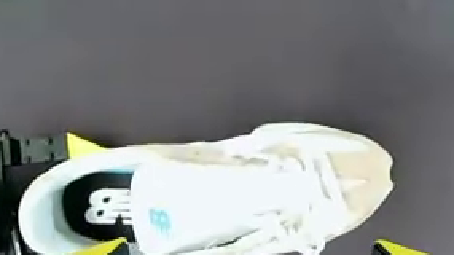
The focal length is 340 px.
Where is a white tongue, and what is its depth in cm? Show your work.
Pixel: (188, 206)
Edges: (131, 208), (281, 208)
Apparent size = 281 − 131 = 150 px
Actual size ≈ 10.0 cm
Distance from the camera = focal length × actual size / apparent size = 340 × 10.0 / 150 = 22.7 cm
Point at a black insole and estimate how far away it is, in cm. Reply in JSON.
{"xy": [96, 198], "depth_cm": 24.0}
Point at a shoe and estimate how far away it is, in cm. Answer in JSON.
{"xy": [277, 190], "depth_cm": 21.7}
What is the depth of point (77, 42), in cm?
29.0
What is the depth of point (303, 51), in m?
0.318
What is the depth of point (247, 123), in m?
0.305
